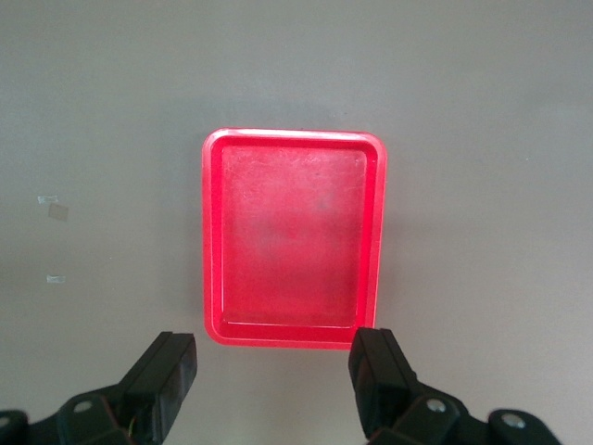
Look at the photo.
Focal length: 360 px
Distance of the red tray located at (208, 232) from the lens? 21.2 inches.
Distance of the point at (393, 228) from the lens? 22.0 inches.
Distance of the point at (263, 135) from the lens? 20.5 inches.
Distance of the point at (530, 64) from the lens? 20.3 inches.
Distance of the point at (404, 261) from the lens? 22.4 inches.
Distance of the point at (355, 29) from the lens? 20.2 inches.
